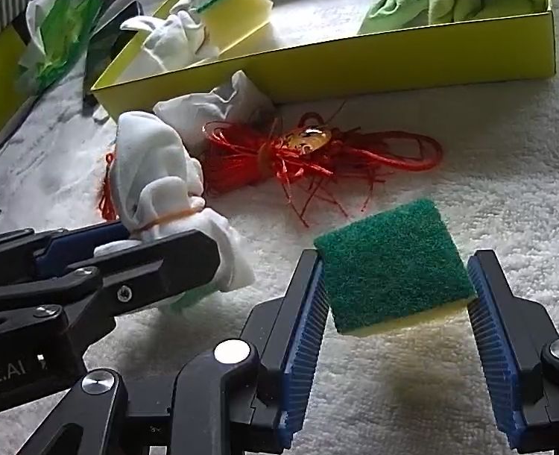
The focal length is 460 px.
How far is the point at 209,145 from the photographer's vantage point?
0.216 m

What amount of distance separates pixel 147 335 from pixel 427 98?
0.160 m

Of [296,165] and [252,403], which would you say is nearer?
[252,403]

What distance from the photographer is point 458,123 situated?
0.173 m

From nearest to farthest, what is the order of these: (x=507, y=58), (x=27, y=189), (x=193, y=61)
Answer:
(x=507, y=58) < (x=193, y=61) < (x=27, y=189)

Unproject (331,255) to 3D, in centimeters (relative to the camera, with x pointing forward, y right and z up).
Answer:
(11.5, 1.3, -0.7)

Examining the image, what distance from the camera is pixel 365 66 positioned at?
0.191 metres

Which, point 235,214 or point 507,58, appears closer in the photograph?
point 507,58

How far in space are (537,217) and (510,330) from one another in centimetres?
7.3

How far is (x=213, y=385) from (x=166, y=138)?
0.113m

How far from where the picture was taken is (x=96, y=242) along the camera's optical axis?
0.584ft

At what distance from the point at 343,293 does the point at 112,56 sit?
365 millimetres

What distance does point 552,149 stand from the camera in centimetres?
14.6

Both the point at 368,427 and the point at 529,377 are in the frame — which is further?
the point at 368,427

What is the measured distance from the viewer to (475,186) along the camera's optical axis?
0.154 meters

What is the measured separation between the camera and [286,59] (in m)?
0.203

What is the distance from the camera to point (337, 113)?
0.210 metres

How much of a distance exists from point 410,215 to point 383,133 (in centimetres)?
8.4

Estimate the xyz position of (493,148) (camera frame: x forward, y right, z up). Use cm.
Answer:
(15.9, 8.1, 2.9)

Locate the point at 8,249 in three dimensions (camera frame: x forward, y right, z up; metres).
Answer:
(0.164, -0.111, -0.014)

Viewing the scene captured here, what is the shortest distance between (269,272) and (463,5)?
140mm

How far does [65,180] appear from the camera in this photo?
310mm

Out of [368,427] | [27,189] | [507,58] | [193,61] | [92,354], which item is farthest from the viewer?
[27,189]
